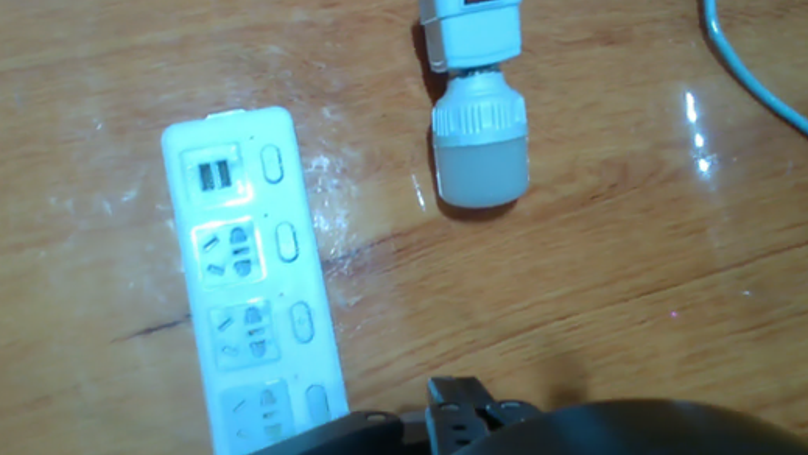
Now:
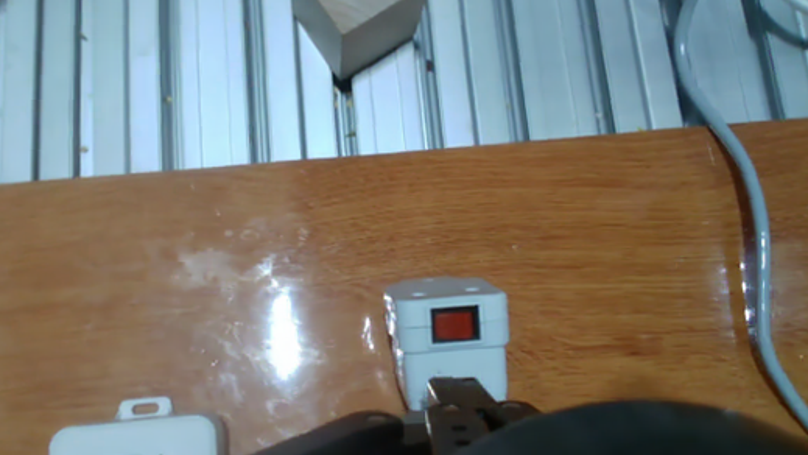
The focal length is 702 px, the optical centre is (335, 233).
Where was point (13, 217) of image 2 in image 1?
out of view
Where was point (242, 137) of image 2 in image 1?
out of view
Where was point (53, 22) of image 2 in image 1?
out of view
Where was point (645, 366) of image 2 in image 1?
[620, 52]
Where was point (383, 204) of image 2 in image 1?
out of view
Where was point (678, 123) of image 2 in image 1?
out of view
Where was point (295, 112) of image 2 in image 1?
out of view
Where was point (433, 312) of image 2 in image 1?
out of view
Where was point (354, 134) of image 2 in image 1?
out of view
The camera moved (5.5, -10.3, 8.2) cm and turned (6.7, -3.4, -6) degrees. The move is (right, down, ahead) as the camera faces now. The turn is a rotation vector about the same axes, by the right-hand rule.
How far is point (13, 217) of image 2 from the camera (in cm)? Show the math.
Match in image 1: out of view, so can't triangulate
Depth ≈ 35.1 cm
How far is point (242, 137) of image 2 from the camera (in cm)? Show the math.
Match in image 1: out of view, so can't triangulate
Depth ≈ 36.5 cm
